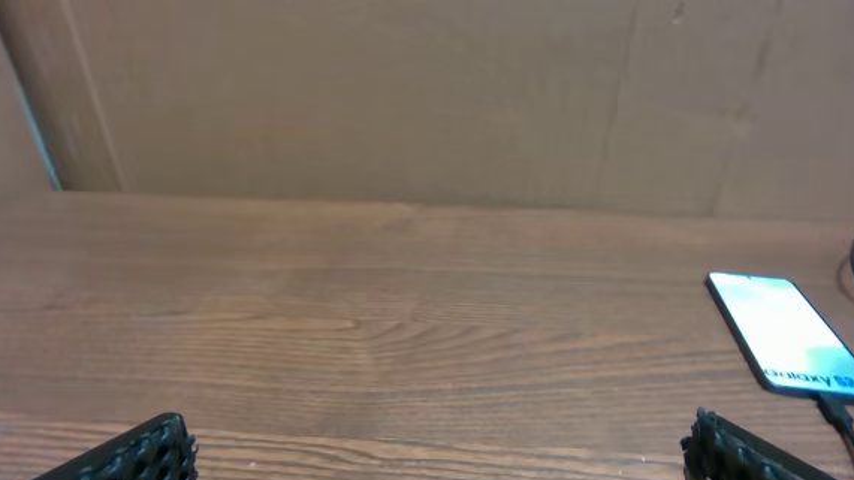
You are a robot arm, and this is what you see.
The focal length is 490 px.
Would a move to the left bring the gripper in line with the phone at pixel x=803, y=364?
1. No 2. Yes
1
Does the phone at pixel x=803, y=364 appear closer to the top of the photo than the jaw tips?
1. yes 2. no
1
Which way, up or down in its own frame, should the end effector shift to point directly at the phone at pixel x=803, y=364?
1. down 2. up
1
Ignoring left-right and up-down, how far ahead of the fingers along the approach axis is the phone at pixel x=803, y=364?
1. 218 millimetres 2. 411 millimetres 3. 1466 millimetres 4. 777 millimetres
1
